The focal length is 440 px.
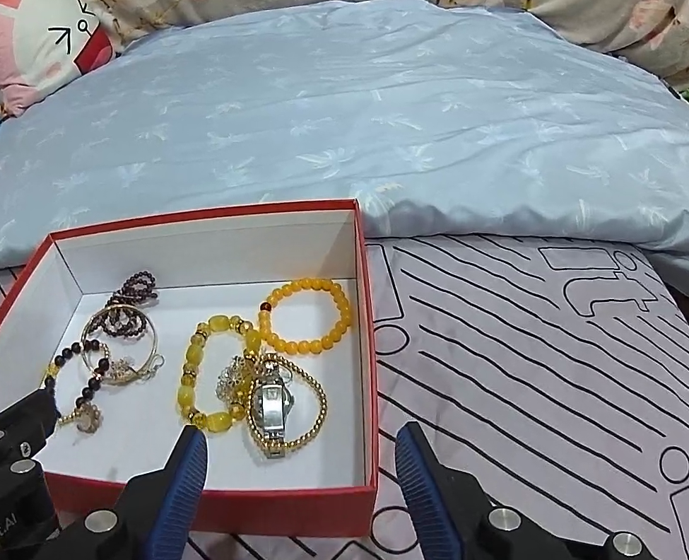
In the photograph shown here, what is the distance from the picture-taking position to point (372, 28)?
2.509ft

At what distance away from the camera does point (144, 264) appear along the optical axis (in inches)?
11.59

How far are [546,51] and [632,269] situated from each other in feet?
2.151

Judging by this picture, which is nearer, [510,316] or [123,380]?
[123,380]

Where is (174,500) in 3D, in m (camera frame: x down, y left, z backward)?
(0.046, 0.035, -0.078)

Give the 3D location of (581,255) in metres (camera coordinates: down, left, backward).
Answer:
(-0.025, -0.200, -0.330)

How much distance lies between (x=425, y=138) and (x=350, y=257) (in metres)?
0.172

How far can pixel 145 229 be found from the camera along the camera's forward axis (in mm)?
276

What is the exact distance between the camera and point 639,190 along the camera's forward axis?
0.359 metres

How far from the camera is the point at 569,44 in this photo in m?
0.815

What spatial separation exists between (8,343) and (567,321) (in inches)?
14.67

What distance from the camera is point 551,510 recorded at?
0.183m

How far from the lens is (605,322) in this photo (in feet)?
0.893

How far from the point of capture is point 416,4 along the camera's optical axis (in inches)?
33.78

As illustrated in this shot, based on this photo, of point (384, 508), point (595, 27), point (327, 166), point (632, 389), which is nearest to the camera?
point (384, 508)

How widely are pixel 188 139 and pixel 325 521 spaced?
0.394 meters

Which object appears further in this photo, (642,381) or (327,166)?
(327,166)

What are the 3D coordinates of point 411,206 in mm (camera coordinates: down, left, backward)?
(-55, -50, -322)

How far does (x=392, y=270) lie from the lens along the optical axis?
31.5 cm

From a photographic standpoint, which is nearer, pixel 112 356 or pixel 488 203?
pixel 112 356

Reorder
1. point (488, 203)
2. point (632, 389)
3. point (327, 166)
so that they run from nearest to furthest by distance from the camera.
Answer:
point (632, 389), point (488, 203), point (327, 166)

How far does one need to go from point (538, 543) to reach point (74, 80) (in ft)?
3.322

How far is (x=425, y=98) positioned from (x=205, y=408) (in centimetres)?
42.4
